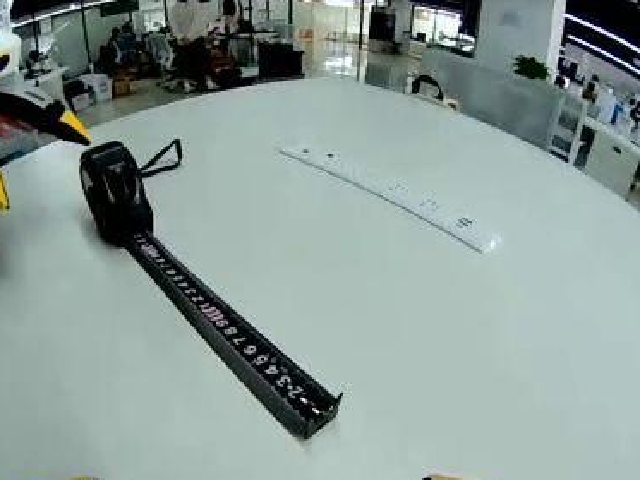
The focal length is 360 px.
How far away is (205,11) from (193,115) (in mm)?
4373

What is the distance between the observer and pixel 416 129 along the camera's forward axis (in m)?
0.656

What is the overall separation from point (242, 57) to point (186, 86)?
0.963 m

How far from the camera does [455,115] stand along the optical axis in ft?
2.751

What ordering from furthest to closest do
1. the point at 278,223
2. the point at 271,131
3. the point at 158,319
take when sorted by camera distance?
1. the point at 271,131
2. the point at 278,223
3. the point at 158,319

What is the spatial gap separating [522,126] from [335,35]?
217.93 inches

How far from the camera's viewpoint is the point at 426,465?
0.527ft

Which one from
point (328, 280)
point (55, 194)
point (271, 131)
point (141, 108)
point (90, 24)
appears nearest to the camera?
point (328, 280)

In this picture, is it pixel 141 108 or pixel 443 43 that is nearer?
pixel 141 108

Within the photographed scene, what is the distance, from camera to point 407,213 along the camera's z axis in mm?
376

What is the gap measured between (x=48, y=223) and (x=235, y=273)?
0.245 m

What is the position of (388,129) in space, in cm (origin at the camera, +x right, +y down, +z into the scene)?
(12.7, -20.2, 63.1)

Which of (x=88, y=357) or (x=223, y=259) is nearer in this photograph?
(x=88, y=357)

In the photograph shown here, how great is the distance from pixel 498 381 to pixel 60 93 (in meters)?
4.711

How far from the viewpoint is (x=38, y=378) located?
0.562 ft

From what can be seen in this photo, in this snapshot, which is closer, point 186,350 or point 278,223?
point 186,350

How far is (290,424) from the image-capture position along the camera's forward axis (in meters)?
0.172

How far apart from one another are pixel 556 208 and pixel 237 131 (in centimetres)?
51.0

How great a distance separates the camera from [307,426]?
0.541ft

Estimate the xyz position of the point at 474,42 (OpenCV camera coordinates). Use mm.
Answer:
(2448, -3143, 4656)

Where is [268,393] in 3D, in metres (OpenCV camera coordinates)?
(-0.027, 0.082, 0.180)

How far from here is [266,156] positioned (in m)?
0.472

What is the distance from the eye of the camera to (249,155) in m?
0.473
